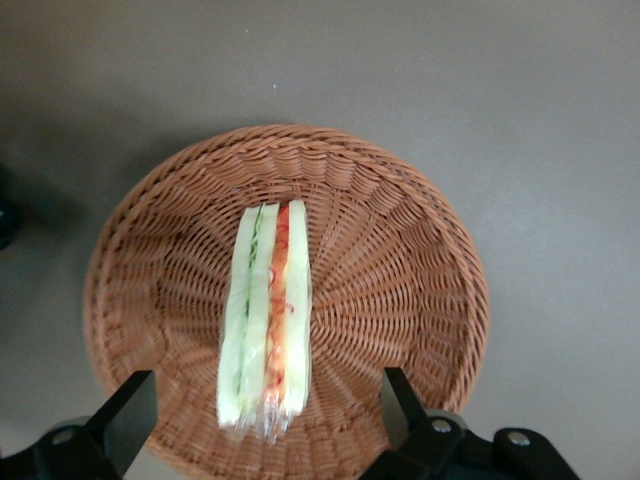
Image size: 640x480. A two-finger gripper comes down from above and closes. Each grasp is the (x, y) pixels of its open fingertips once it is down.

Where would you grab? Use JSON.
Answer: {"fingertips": [[208, 344], [318, 330]]}

